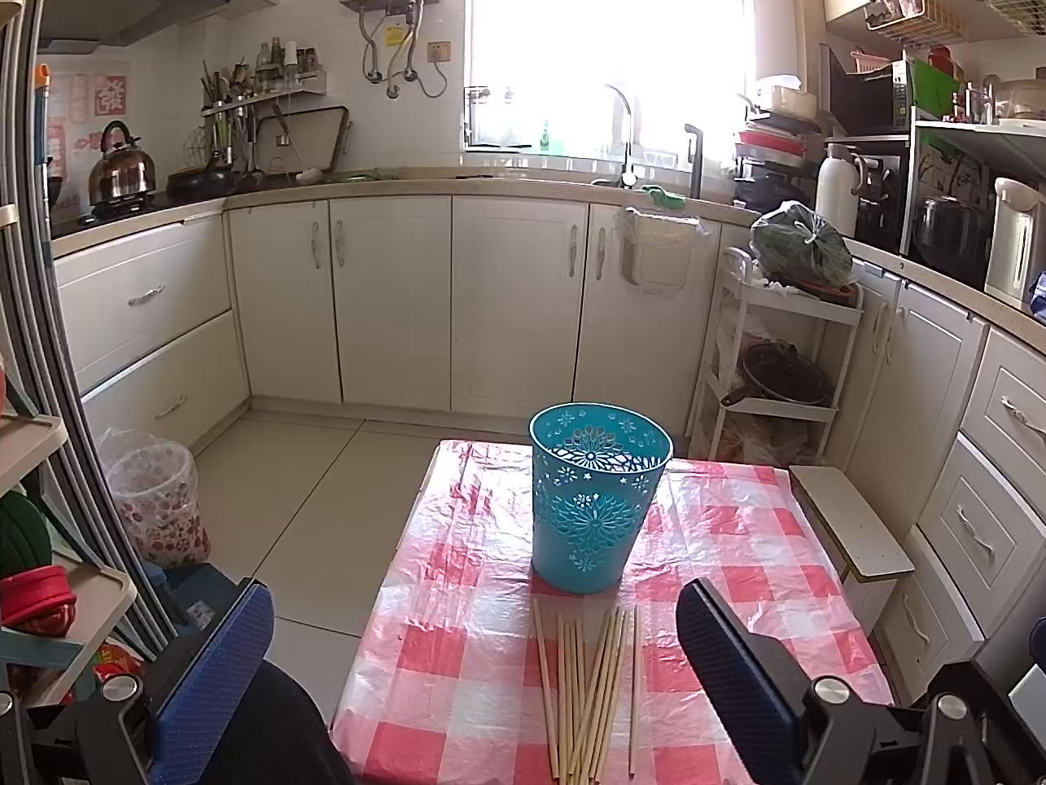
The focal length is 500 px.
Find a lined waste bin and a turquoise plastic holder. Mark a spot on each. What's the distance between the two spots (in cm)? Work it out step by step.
Lined waste bin: at (159, 503), depth ≈ 90.8 cm
Turquoise plastic holder: at (598, 495), depth ≈ 41.4 cm
Gap across the image ≈ 77.3 cm
Depth gap = 90.8 − 41.4 = 49.4 cm
Total distance = √(gap across the image² + depth gap²) = √(77.3² + 49.4²) = 91.7 cm
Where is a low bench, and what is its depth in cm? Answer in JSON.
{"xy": [854, 527], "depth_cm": 79.8}
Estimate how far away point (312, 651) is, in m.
0.894
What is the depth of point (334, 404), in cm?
165.4
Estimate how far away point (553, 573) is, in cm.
48.9
